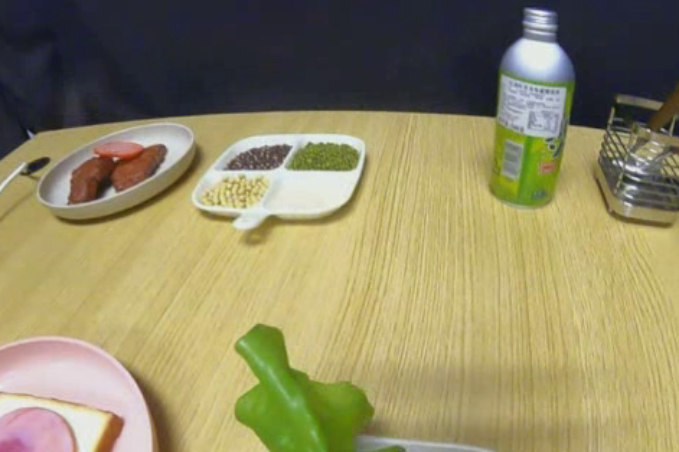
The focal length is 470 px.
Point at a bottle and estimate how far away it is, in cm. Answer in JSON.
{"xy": [532, 114], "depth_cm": 31.7}
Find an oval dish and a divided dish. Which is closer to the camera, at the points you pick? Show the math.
Oval dish: at (68, 193), depth ≈ 51.3 cm
Divided dish: at (320, 196), depth ≈ 41.6 cm
Depths: 41.6 < 51.3
Answer: divided dish
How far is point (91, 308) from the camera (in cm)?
36.3
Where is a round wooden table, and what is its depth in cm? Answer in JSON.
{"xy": [508, 323], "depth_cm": 30.2}
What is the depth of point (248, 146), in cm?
51.0
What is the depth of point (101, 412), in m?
0.252
